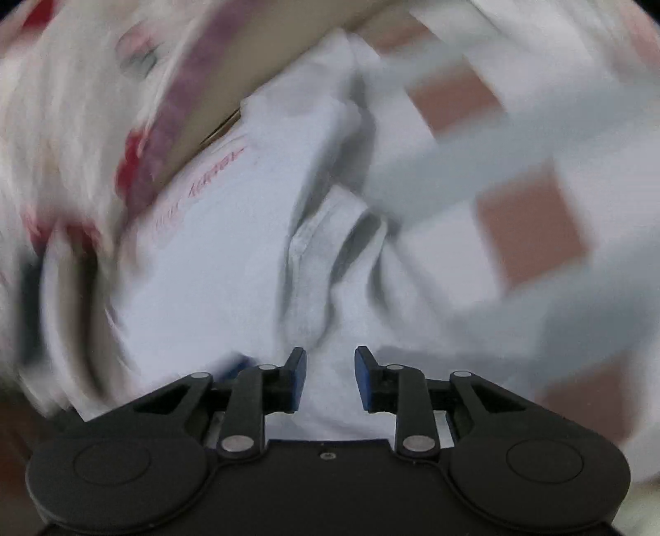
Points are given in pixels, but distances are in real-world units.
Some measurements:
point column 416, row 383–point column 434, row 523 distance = 5.3 centimeters
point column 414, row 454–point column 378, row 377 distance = 5.3 centimeters
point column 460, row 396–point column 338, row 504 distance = 4.8 centimeters
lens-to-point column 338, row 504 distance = 4.0 centimeters
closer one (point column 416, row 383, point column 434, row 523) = point column 434, row 523
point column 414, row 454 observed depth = 5.0 centimeters
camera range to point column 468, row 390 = 7.6 centimeters
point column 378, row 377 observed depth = 10.3 centimeters
